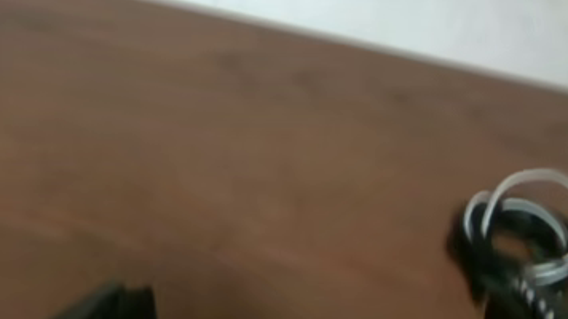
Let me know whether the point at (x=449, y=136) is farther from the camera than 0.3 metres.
yes
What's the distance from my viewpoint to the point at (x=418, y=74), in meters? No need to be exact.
0.62
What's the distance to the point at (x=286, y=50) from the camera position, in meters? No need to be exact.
0.60
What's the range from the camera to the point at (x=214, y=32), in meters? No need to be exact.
0.59
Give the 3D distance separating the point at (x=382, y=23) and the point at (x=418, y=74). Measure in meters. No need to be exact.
0.08
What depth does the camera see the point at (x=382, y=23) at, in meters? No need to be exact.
0.63
